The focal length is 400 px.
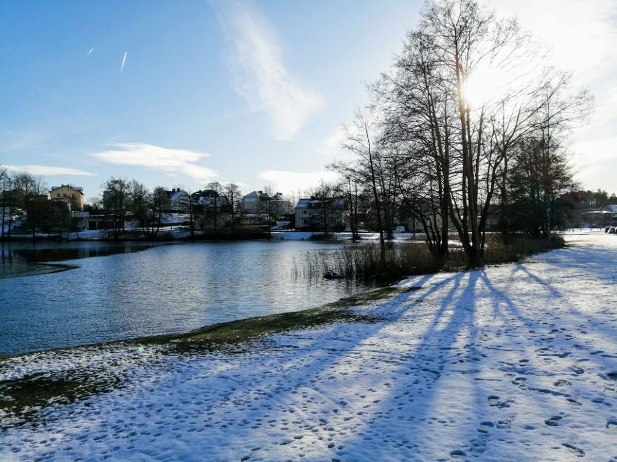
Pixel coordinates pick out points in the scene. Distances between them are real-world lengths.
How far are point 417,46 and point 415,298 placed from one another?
12295mm

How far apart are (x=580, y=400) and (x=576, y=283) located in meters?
9.21

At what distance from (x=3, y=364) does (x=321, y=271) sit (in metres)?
17.0

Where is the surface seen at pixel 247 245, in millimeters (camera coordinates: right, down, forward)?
(-8272, 1986, 54406)

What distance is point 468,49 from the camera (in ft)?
59.5

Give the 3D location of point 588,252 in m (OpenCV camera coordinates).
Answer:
(16.70, 1.26, 23.91)

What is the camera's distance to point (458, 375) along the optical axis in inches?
213

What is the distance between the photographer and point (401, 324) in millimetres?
8812

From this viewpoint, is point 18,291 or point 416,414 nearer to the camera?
point 416,414

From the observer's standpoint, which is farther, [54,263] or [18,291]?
[54,263]

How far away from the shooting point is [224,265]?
28.4 meters

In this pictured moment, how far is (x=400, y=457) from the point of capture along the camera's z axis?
356cm

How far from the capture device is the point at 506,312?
8.98 meters

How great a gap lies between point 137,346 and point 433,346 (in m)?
5.83

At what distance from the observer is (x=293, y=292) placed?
16.8 metres

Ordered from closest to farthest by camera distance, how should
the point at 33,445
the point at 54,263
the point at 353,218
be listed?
the point at 33,445, the point at 54,263, the point at 353,218

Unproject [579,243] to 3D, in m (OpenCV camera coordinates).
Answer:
(23.84, 1.06, 35.22)

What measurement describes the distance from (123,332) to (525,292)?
11232 millimetres

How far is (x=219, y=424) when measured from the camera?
4.38 meters

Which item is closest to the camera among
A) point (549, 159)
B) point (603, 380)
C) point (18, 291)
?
point (603, 380)

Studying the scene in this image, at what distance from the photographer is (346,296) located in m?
15.7

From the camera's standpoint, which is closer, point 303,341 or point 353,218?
point 303,341

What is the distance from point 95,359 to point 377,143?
17.3 m
